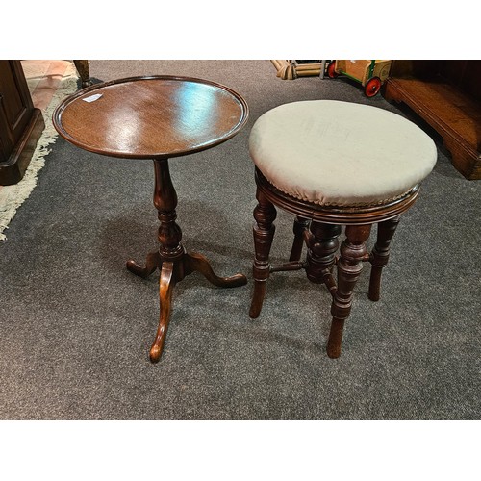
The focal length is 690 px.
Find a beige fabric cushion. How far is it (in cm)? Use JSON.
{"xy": [340, 152], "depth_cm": 126.6}
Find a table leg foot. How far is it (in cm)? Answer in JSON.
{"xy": [164, 309], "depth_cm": 151.4}
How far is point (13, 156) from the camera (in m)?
2.044
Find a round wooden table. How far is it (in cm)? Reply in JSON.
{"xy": [157, 139], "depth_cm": 128.3}
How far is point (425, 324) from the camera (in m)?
1.560
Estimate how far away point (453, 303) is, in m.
1.614
